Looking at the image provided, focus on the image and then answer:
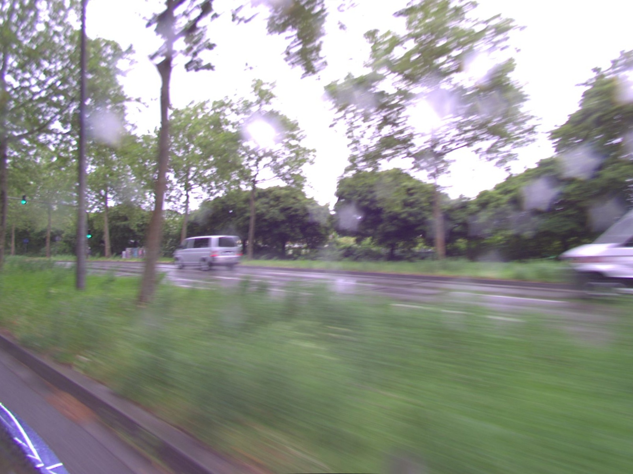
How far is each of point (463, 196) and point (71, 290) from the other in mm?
22872

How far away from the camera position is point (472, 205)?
24.6 metres

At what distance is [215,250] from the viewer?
2162cm

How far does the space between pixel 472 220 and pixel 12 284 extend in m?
23.0

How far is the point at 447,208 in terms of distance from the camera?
85.8 feet

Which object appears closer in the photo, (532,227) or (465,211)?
(532,227)

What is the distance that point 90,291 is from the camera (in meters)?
9.71

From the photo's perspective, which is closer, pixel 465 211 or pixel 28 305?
pixel 28 305

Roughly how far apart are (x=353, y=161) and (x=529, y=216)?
40.0ft

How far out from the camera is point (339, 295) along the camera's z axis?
28870 mm

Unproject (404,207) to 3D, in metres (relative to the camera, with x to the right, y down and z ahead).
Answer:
(5.69, -1.83, 25.10)

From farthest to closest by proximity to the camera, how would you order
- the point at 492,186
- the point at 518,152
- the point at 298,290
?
the point at 492,186 > the point at 518,152 > the point at 298,290

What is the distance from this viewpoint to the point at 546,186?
67.7 feet

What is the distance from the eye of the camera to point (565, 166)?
20.0 metres

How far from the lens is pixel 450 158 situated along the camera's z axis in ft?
60.7

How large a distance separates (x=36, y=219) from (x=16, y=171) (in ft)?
96.1

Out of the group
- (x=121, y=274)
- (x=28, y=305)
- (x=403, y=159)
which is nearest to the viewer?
(x=28, y=305)

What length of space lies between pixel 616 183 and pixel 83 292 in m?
21.7

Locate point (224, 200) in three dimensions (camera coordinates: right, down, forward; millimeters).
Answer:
(-8946, -3459, 39162)

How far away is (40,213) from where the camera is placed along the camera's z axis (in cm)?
5668

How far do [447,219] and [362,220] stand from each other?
589 centimetres

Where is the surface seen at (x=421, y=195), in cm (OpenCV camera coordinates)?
(694, -268, 2583)

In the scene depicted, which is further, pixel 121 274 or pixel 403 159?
pixel 403 159
